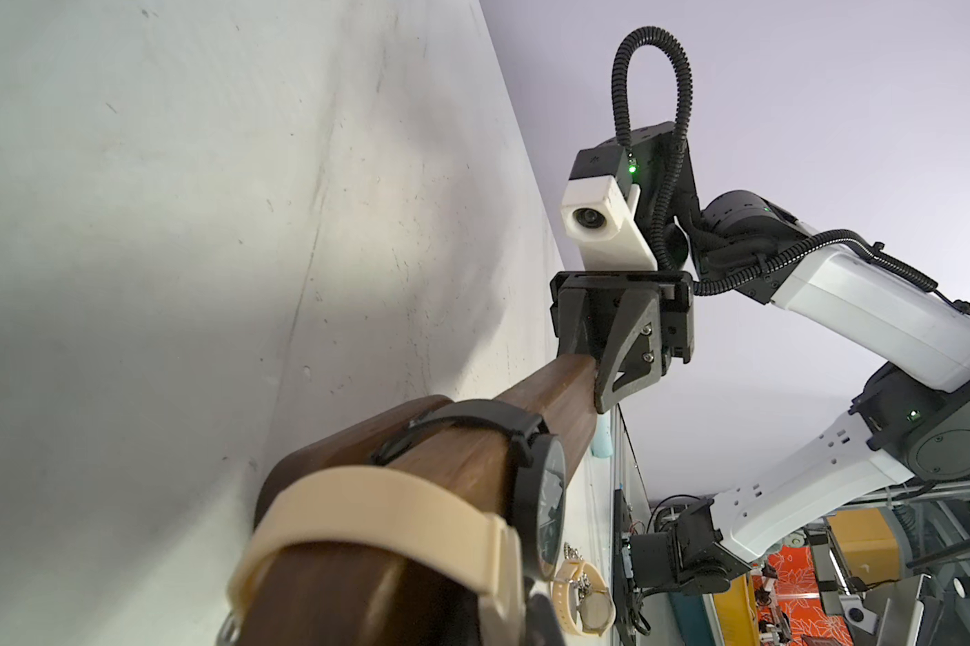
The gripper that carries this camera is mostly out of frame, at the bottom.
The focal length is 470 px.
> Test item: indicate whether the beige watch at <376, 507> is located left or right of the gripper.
Easy: left.
